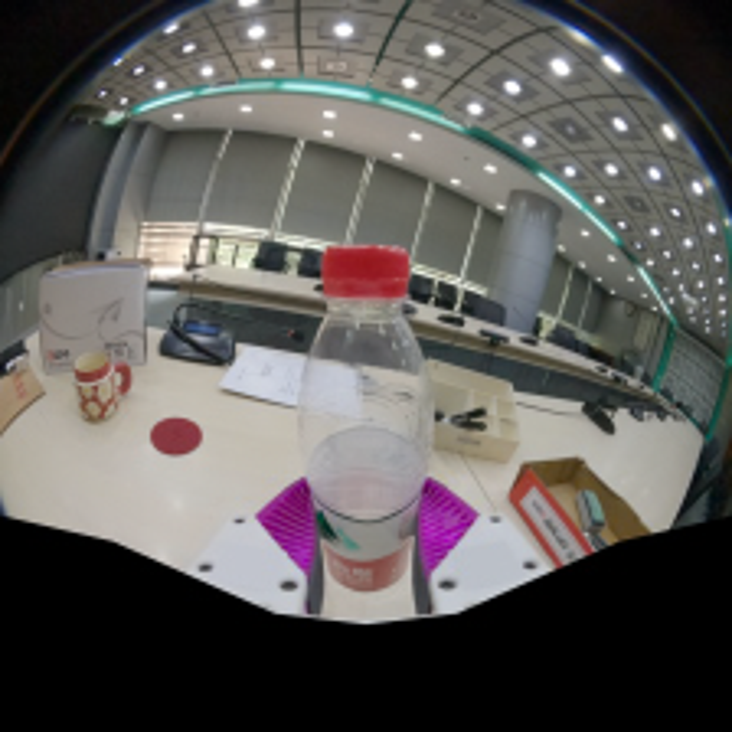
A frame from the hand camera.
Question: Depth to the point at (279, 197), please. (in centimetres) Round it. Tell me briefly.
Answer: The z-distance from the camera to the point at (279, 197) is 403 centimetres.

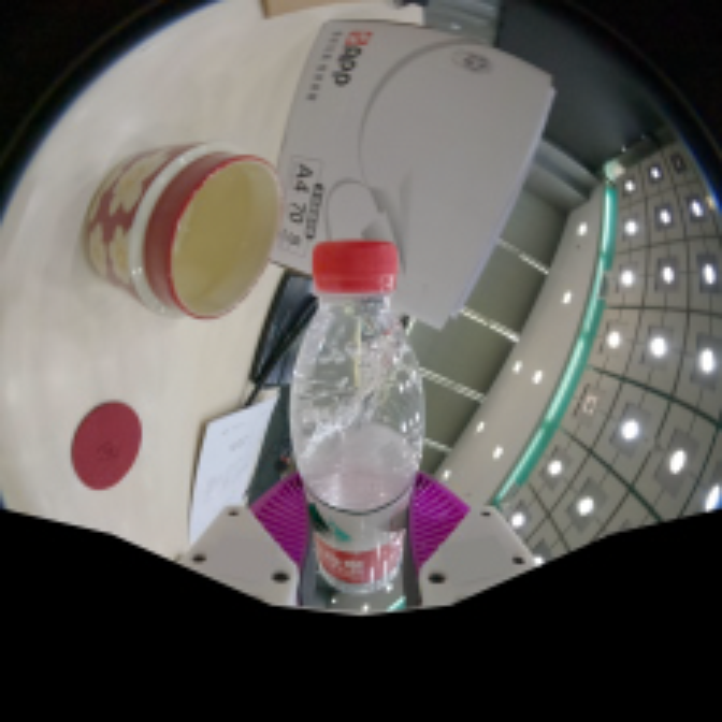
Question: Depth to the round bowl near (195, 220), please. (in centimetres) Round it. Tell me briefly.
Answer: The z-distance from the camera to the round bowl near (195, 220) is 8 centimetres.

